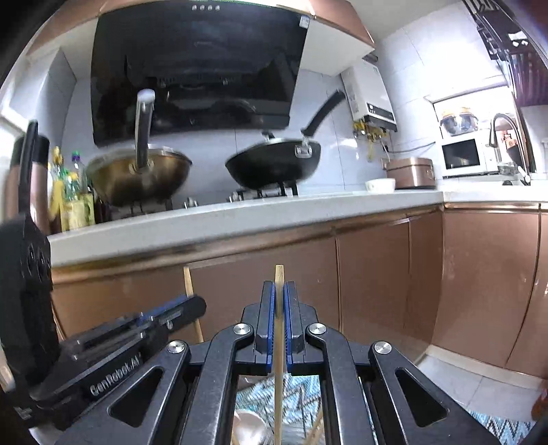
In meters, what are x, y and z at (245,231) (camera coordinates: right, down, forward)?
(-0.050, -0.002, 0.320)

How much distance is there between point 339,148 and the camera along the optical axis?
1120 mm

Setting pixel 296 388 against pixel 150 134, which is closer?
pixel 296 388

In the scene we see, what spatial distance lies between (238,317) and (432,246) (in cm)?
69.0

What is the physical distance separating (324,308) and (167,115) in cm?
86.7

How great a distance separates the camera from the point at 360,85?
1006mm

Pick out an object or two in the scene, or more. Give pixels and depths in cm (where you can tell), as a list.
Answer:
- white microwave (464, 157)
- copper rice cooker (411, 173): 99.1 cm
- black wok (274, 164): 56.5 cm
- brass-coloured wok (137, 178): 40.3 cm
- small white bowl (380, 185): 101.2 cm

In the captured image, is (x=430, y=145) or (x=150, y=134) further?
(x=430, y=145)

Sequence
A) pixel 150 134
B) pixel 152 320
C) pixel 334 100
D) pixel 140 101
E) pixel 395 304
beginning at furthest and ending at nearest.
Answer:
pixel 150 134 > pixel 395 304 > pixel 334 100 > pixel 140 101 > pixel 152 320

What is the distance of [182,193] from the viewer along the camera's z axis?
797mm

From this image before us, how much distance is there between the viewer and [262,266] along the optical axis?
1.115 ft

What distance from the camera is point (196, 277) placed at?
295 millimetres

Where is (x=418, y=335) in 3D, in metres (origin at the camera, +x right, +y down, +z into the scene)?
(0.554, 0.408, 0.631)

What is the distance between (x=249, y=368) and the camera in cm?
6.7

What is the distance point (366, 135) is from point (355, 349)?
141.4 centimetres

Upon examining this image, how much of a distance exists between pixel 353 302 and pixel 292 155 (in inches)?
15.91

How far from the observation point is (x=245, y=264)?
0.328 metres

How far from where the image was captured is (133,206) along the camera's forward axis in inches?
18.87
